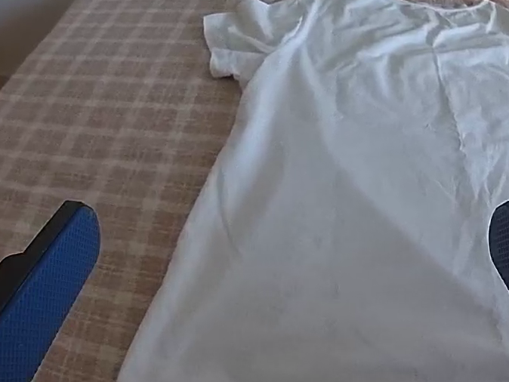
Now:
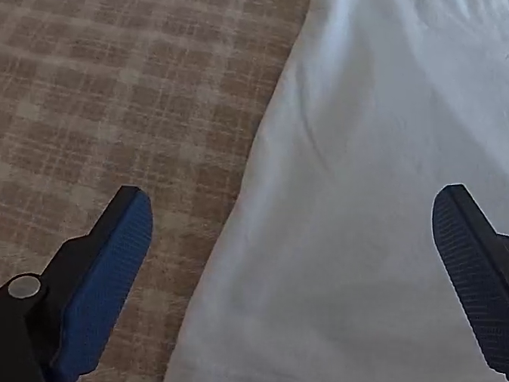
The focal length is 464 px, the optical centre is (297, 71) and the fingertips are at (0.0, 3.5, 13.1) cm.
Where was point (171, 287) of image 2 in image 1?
[118, 343]
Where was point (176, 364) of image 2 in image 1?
out of view
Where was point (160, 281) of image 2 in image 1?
[111, 339]
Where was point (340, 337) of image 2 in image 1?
[241, 377]
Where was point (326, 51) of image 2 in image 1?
[243, 157]
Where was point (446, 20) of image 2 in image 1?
[365, 106]
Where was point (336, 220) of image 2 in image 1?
[241, 289]
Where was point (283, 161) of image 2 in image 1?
[202, 248]
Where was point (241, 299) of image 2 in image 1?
[165, 349]
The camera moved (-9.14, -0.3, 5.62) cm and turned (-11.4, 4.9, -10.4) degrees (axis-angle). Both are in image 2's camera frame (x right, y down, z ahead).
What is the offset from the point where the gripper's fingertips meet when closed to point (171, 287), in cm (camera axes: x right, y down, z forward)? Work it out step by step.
In image 1: (118, 343)
Lens distortion: too large to triangulate
Depth: about 17.8 cm
Right of the camera: about -5.4 cm
Down from the camera: about 9.2 cm
Offset = (right, down, depth) - fingertips = (-5.4, 9.2, 17.8) - (0.0, 3.5, 13.1) = (-5.4, 5.7, 4.7) cm
Would the fingertips close on that exact spot? no
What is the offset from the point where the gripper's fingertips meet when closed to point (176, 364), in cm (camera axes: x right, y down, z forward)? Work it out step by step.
In image 1: out of view, so can't triangulate
Depth: about 15.1 cm
Right of the camera: about -4.7 cm
Down from the camera: about 11.5 cm
Offset = (right, down, depth) - fingertips = (-4.7, 11.5, 15.1) - (0.0, 3.5, 13.1) = (-4.7, 8.0, 2.0) cm
Would the fingertips close on that exact spot? no
